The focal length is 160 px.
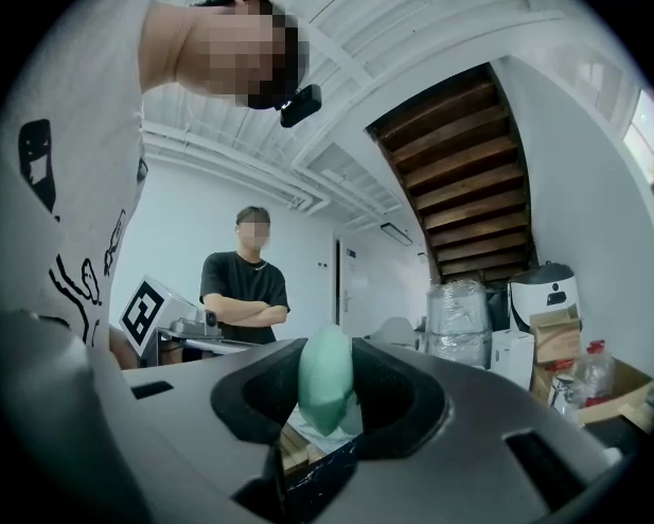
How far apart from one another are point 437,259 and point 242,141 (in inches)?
107.92

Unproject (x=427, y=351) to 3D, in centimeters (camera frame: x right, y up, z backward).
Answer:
(86.3, -77.1, -114.1)

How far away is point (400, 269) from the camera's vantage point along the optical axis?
151.25 inches

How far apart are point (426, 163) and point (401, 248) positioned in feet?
9.892

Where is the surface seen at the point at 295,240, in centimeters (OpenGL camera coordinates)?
(-42.3, 28.9, -209.7)

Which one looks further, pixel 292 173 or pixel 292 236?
pixel 292 236

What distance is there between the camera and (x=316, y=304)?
2163 mm

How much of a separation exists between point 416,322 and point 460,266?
295.0cm

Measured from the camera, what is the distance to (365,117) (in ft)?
3.297

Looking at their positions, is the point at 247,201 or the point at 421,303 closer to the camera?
the point at 247,201

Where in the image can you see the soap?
(327, 378)

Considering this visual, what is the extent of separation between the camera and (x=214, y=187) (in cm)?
149.1

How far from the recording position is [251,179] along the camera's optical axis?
5.562 ft

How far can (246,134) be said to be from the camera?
51.14 inches

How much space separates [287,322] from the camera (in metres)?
1.835

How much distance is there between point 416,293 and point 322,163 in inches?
168.18

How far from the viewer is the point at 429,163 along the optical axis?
49.99 inches
